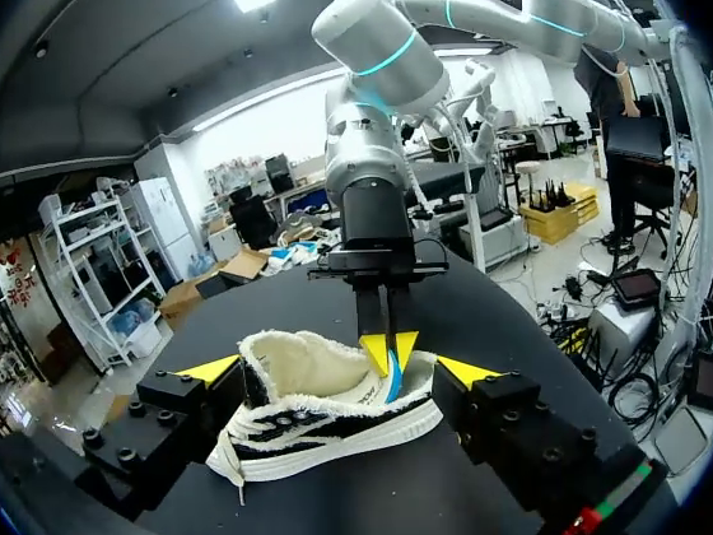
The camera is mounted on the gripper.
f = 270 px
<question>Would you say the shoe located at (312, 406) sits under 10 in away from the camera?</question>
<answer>yes</answer>
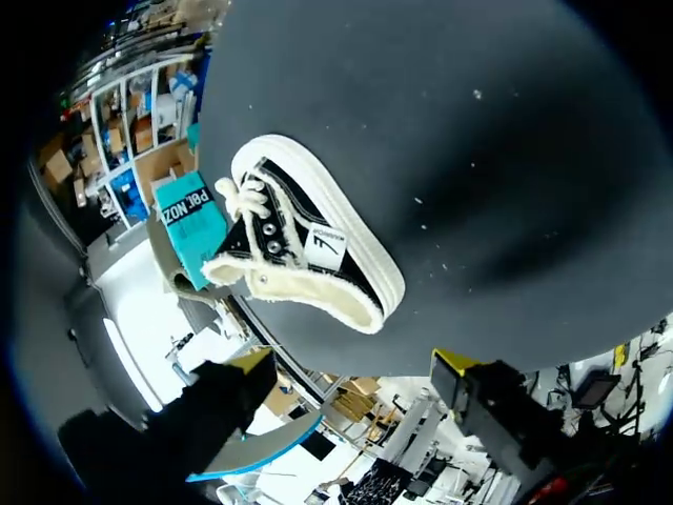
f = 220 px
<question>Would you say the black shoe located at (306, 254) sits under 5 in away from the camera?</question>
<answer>no</answer>
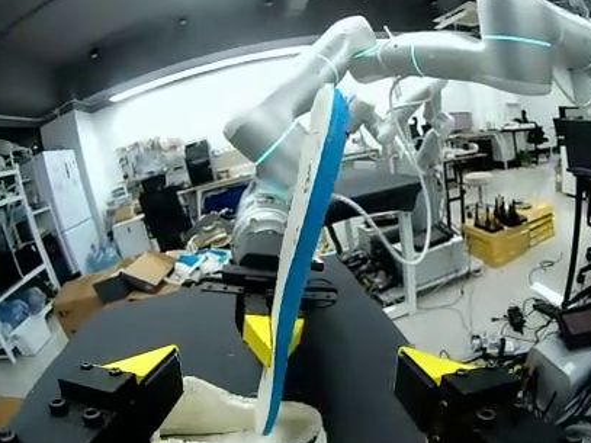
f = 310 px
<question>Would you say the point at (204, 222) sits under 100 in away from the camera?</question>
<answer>yes</answer>
